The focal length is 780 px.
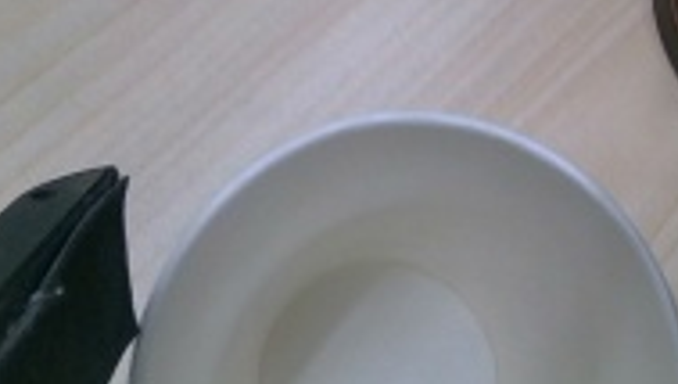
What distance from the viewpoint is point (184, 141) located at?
0.629 feet

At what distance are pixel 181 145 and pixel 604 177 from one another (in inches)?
4.11

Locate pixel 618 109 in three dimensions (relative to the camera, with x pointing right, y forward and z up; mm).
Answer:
(71, 195, 21)

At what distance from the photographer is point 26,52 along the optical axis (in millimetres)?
197

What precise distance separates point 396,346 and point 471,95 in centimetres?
6.5

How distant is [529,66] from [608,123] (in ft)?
0.080

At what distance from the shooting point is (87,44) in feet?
0.647

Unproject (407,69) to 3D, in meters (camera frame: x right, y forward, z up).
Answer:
(0.017, 0.197, 0.031)

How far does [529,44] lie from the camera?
0.653 ft

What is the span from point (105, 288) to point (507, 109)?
130 millimetres

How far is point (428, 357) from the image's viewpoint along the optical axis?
177 mm

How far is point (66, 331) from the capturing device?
79 mm

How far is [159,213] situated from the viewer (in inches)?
7.38

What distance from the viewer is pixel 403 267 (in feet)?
0.588

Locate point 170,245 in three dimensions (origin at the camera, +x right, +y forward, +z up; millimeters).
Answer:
(-40, 185, -13)

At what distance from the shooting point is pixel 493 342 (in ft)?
0.565

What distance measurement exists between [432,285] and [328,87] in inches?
2.19
